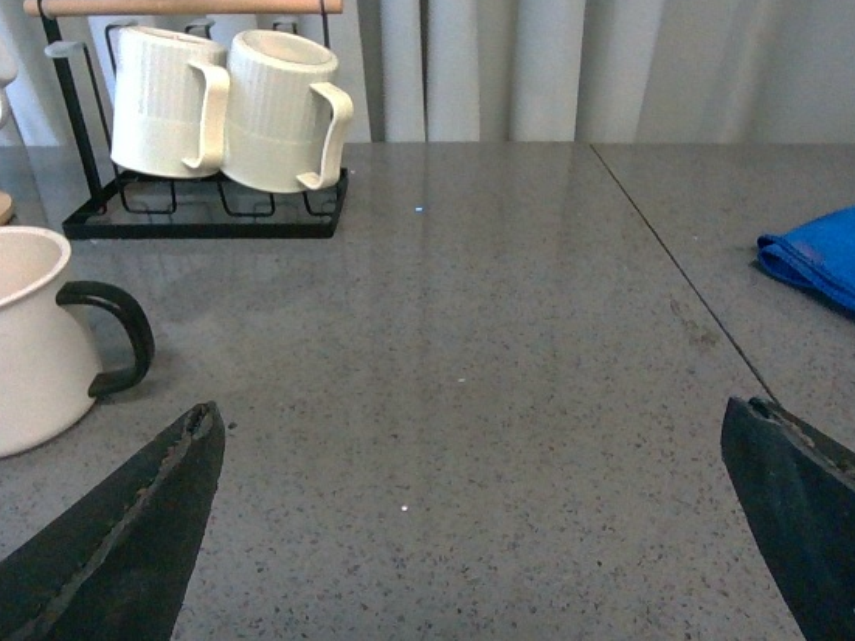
Euclidean distance to the blue cloth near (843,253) from fingertips	441mm.
lateral gap from the fingertips to the cup near (5,373)	Left by 189mm.
camera depth of the cup near (5,373)	277mm.
